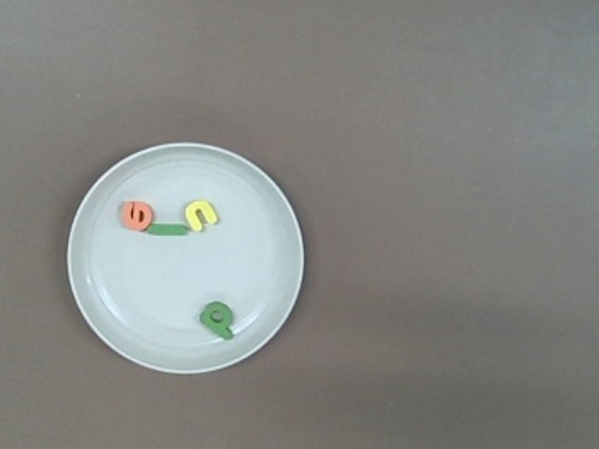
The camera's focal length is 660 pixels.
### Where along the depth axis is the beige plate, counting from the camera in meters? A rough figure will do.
0.59 meters

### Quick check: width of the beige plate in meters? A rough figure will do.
0.20 meters

